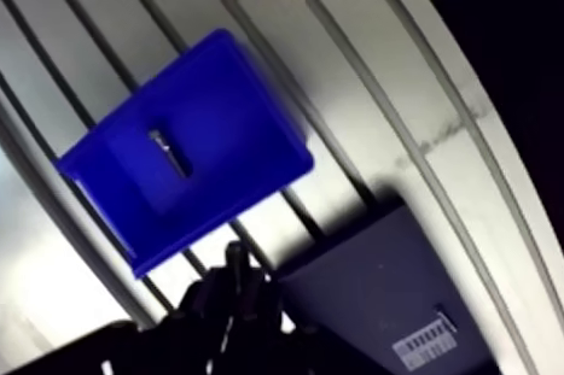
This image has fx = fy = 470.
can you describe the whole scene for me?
a bright blue bin with a small metallic piece inside sits on a shiny, pale metal surface crossed by dark grooves. next to it is a dark grey box-like object with a pale sticker on it. part of a black gripper shows at the bottom, and the top right corner is dark.
Looking at this picture, how long is the small pale label at x=426, y=340? I need it in inches.
2.0 inches.
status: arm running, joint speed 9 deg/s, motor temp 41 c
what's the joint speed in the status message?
9 deg/s
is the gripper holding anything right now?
it doesn't look like the gripper is holding anything.
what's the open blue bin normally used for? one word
storage
